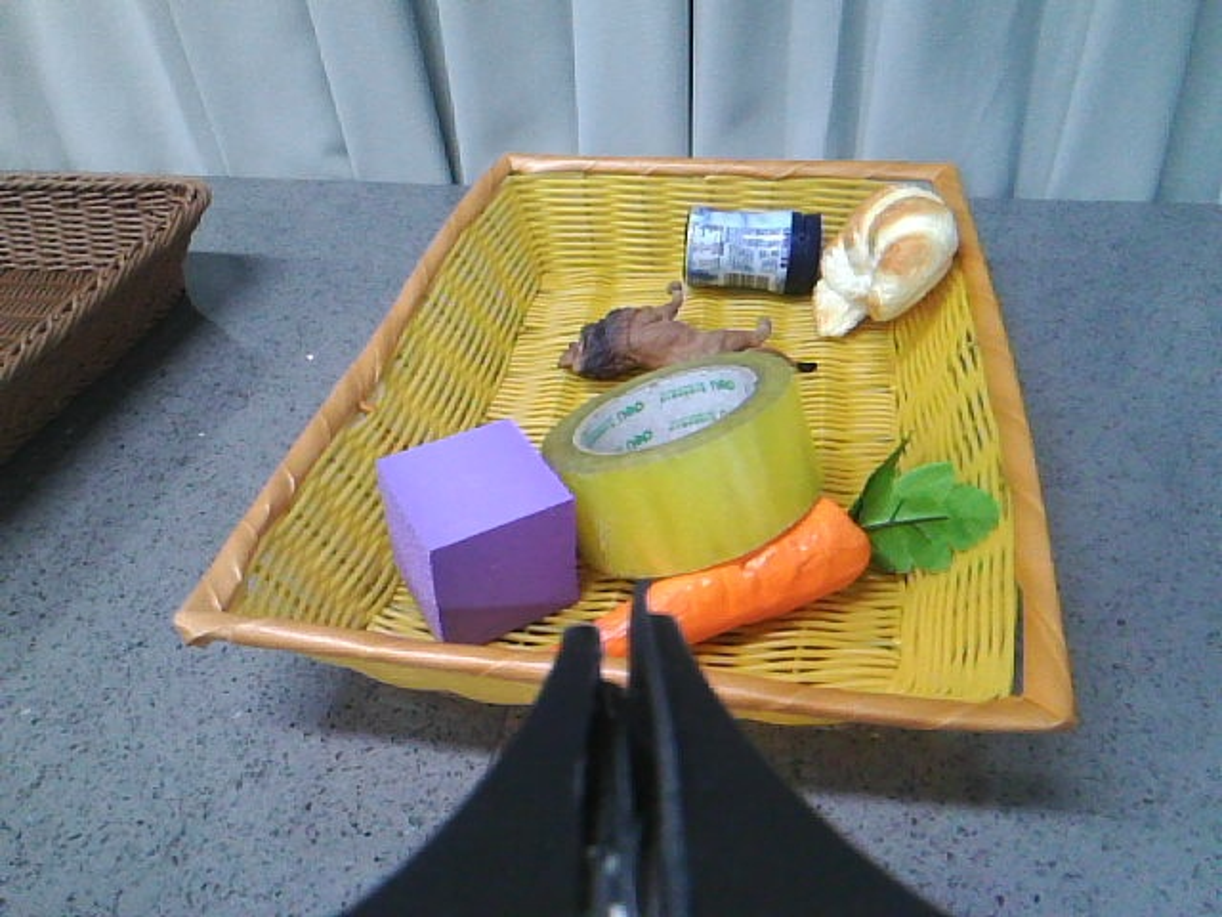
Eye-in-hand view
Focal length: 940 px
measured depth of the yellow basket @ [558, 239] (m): 0.604
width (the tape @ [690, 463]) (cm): 9.3
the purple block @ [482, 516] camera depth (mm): 333
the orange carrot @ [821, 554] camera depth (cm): 35.9
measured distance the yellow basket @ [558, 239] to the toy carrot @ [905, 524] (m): 0.315
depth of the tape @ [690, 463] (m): 0.341
